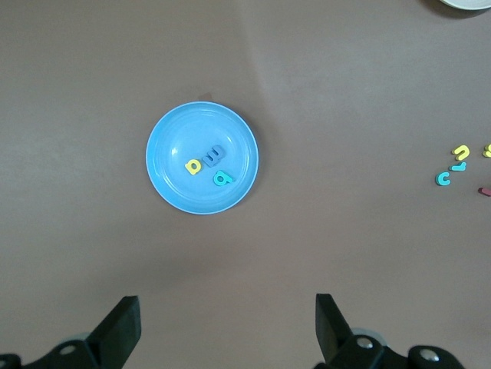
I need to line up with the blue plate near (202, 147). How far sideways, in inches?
2.9 left
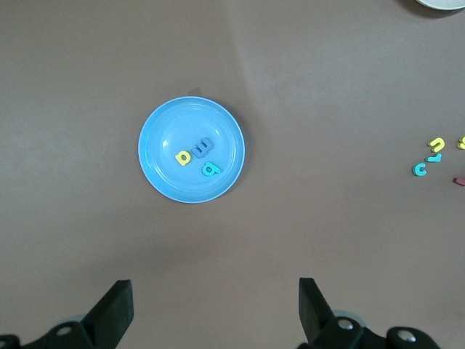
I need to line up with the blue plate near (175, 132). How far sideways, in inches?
4.1 left
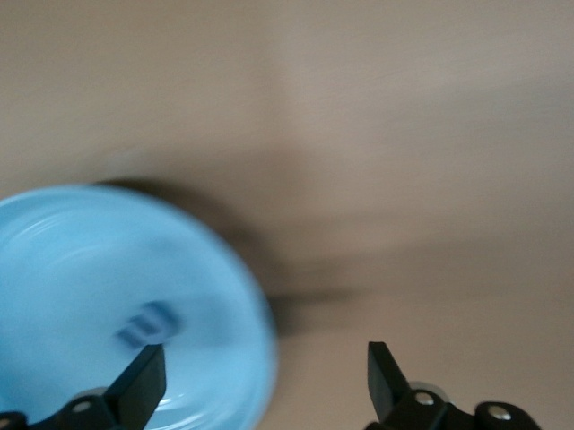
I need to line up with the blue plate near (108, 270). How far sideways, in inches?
3.9 left
